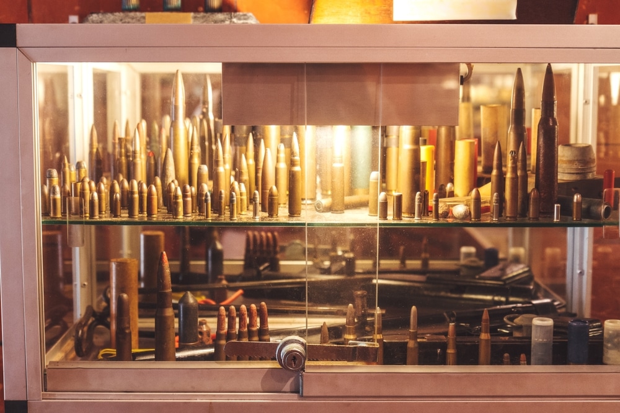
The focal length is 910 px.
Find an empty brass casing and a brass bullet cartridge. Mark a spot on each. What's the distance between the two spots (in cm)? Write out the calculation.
Empty brass casing: at (408, 167), depth: about 86.6 cm
Brass bullet cartridge: at (547, 147), depth: about 86.9 cm
Gap in the image plane: about 13.4 cm
Depth gap = 86.9 - 86.6 = 0.3 cm
Distance = sqrt(gap in the image plane^2 + depth gap^2) = sqrt(13.4^2 + 0.3^2) = 13.4 cm
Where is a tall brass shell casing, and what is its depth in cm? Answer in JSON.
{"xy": [178, 131], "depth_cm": 89.8}
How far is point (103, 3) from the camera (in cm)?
102.9
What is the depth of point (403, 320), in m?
0.882
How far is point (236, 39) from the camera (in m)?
0.790
